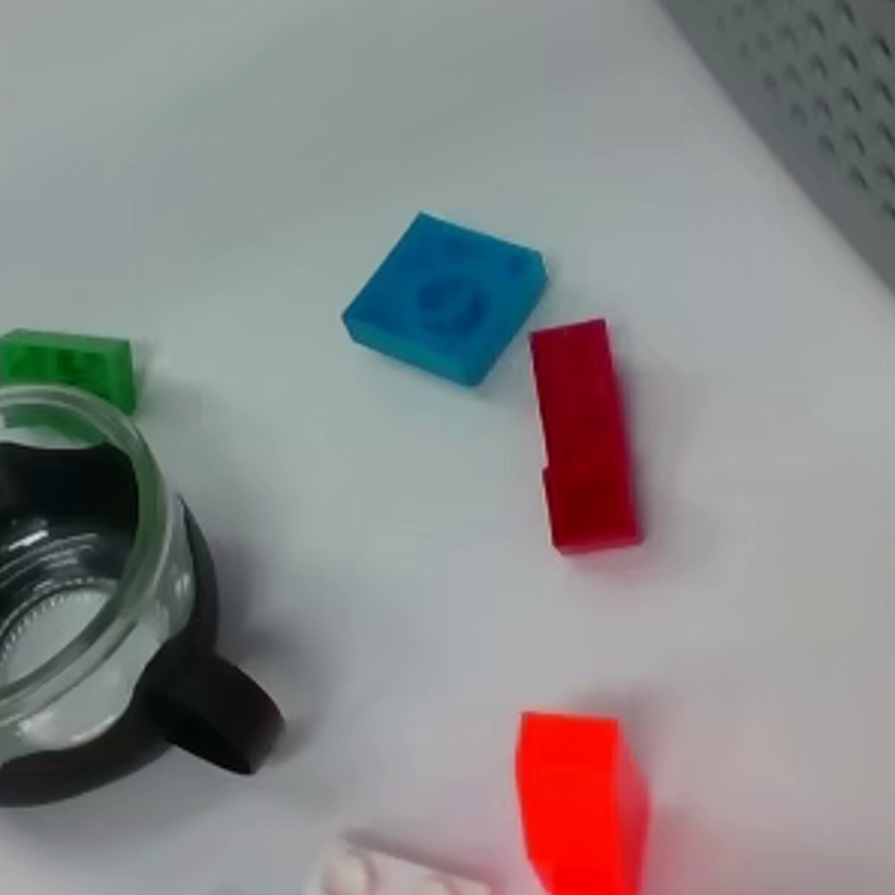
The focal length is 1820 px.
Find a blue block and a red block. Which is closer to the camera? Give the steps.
Blue block: at (453, 290), depth ≈ 38.7 cm
Red block: at (580, 788), depth ≈ 29.1 cm
Depths: 29.1 < 38.7
Closer to the camera: red block
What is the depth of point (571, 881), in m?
0.30
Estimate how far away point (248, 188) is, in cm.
44.1
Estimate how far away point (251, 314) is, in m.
0.41
